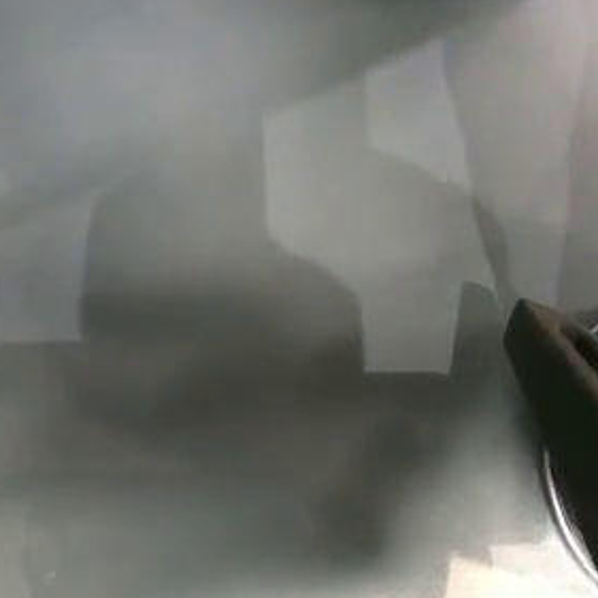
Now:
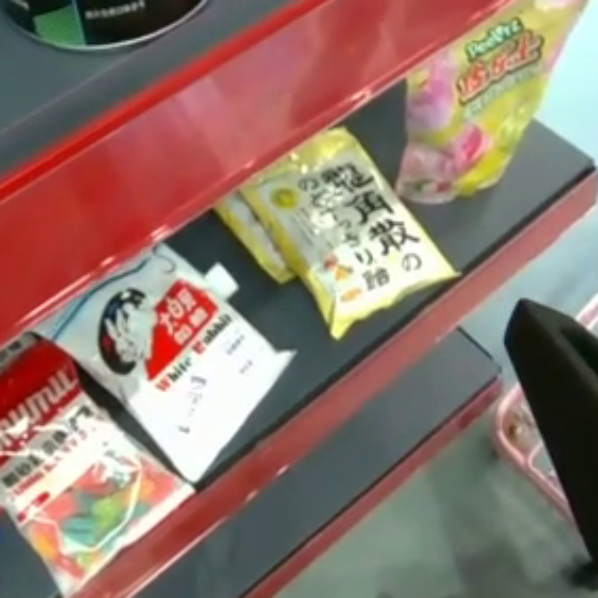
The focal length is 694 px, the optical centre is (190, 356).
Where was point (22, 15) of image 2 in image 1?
out of view
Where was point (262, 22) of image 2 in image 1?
out of view
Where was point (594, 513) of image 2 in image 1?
on the gripper
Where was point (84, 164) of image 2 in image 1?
out of view
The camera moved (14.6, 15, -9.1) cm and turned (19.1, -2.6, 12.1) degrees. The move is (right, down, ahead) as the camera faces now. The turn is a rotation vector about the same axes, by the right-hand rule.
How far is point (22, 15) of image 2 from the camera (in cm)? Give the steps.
Match in image 1: out of view, so can't triangulate
Estimated depth ~ 18.8 cm
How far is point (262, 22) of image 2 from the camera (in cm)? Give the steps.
Match in image 1: out of view, so can't triangulate
Estimated depth ~ 19.5 cm
